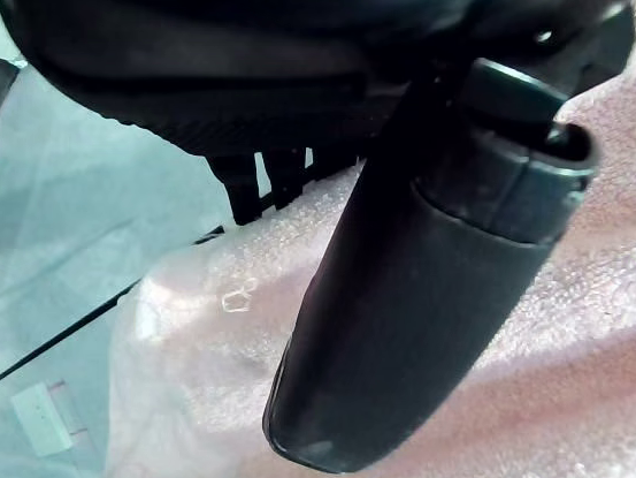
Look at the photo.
Input: Estimate how far the point at 300,142 lies from the point at 315,412 in the physical scene. I need it in centimetres.
Output: 6.1 cm
Input: Please report the distance between the lens and the point at 395,407. I need it in centimetres.
Output: 7.5 cm
Input: What's the straight distance from the point at 184,101 over to the point at 254,25, in centimetres?
Output: 2.1 cm
Input: What's the spatial distance between the point at 395,407 and the point at 314,399, in centimetres?
Output: 1.8 cm
Input: please estimate depth for the point at 300,142
I need it in centimetres.
Output: 8.0 cm
